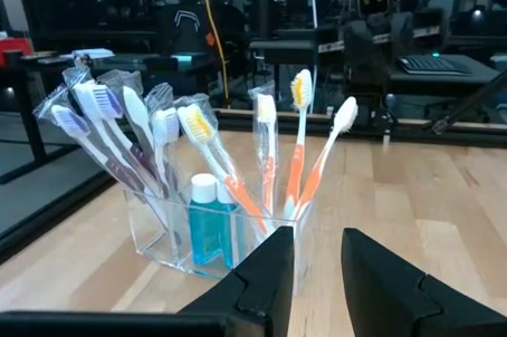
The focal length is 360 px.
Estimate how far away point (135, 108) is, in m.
0.288
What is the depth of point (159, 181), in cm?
33.6
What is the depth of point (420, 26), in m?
0.510
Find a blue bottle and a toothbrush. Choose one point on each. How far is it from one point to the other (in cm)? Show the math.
Blue bottle: at (206, 220), depth ≈ 33.4 cm
Toothbrush: at (303, 94), depth ≈ 31.0 cm
Difference across the image ≈ 14.2 cm
Depth difference = 33.4 - 31.0 = 2.4 cm
Straight-line distance = √(difference across the image² + depth difference²) = √(14.2² + 2.4²) = 14.4 cm
